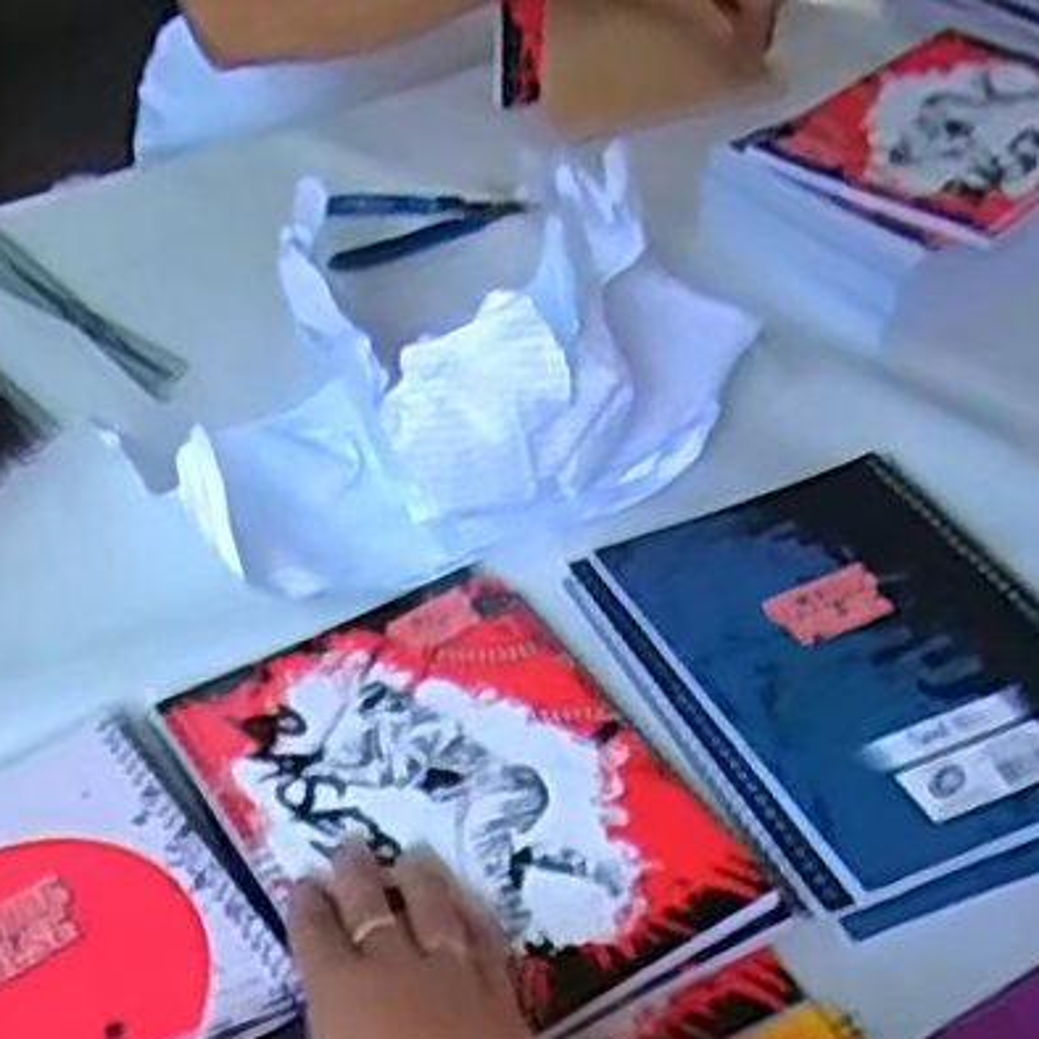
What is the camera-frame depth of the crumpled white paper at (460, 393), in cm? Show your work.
Edge pixels: (190, 431), (713, 427)
True span parallel to the image plane ≈ 24.3 cm
Apparent span = √((713 − 190)² + (431 − 427)²) = 523 px
Focal length ≈ 1530 px
Depth = focal length × true span / apparent span = 1530 × 24.3 / 523 = 71.1 cm
